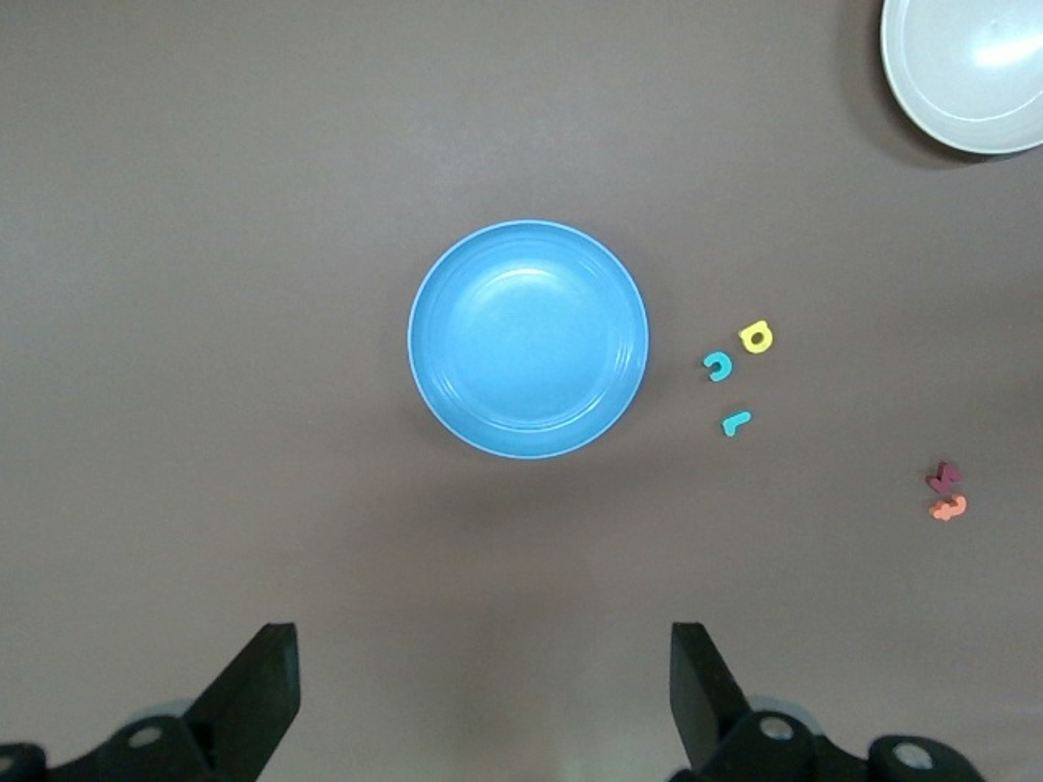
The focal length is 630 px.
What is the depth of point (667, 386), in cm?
55.5
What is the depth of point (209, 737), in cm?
11.2
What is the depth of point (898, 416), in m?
0.563
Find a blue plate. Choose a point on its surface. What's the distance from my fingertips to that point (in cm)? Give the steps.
Where the fingertips would meet: pixel (487, 636), depth ≈ 16.4 cm
Blue plate: pixel (527, 318), depth ≈ 53.6 cm
Forward = object depth − fingertip depth = 53.6 − 16.4 = 37.2 cm
Right of the fingertips ≈ 1.1 cm
Down from the fingertips ≈ -13.0 cm
Distance = √(forward² + right² + down²) = √(37.2² + 1.1² + (-13.0)²) = 39.4 cm
